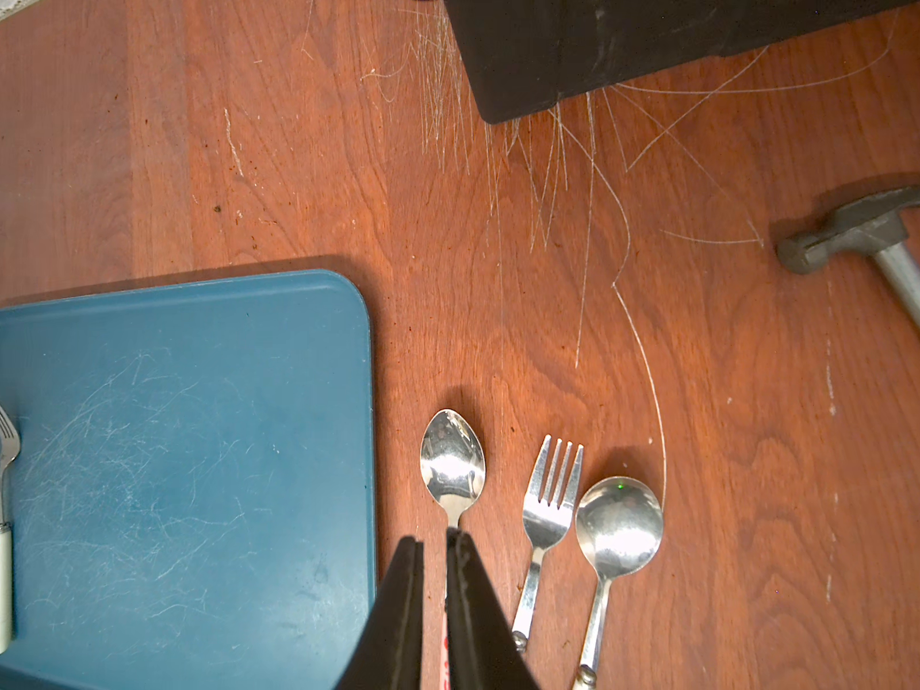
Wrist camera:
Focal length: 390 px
Prompt: If a scanner bar swept this photo starting at its right side, which would it pass over sooner, the hammer near (884, 239) or the round spoon near (618, 526)?
Response: the hammer

Prompt: If I put my fingers on the left side of the small fork near (547, 513), from the camera's view, are they between the small fork near (547, 513) and the hammer near (884, 239)?
Response: no

Prompt: If this photo were rotated 180 degrees, which would then sit nearer the bottom edge, the hammer near (884, 239) or the small fork near (547, 513)?
Response: the hammer

Prompt: If the round spoon near (618, 526) were reflected across the gripper in the camera view, which side of the gripper would it end up on, left or right?
Response: left

